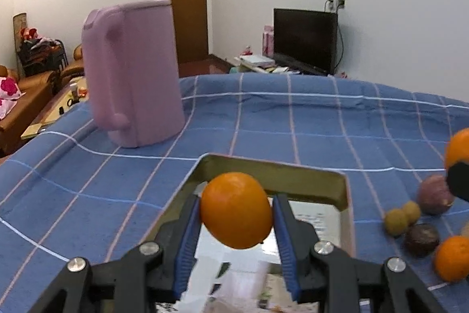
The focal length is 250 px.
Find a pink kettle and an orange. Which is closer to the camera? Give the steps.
Pink kettle: at (127, 42), depth ≈ 28.7 cm
Orange: at (235, 208), depth ≈ 10.6 cm
Compare the depths: 10.6 < 28.7
Closer: orange
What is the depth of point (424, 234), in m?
0.173
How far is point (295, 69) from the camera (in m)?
1.908
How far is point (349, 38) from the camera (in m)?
1.503
